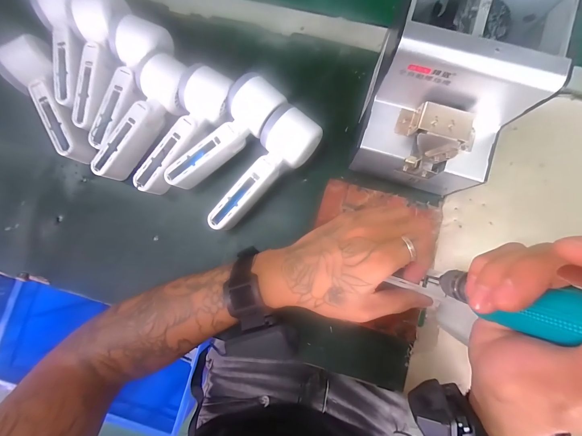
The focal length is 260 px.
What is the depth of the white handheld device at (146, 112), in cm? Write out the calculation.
Edges: (174, 58), (108, 178)
True size ≈ 16.5 cm
Apparent size = √((174 − 108)² + (178 − 58)²) = 137 px
Distance from the camera = focal length × true size / apparent size = 260 × 16.5 / 137 = 31.3 cm
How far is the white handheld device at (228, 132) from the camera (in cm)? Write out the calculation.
Edges: (266, 80), (172, 185)
True size ≈ 16.7 cm
Apparent size = √((266 − 172)² + (185 − 80)²) = 141 px
Distance from the camera = focal length × true size / apparent size = 260 × 16.7 / 141 = 30.8 cm
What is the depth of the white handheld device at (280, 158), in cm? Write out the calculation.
Edges: (305, 114), (218, 230)
True size ≈ 17.0 cm
Apparent size = √((305 − 218)² + (230 − 114)²) = 145 px
Distance from the camera = focal length × true size / apparent size = 260 × 17.0 / 145 = 30.5 cm
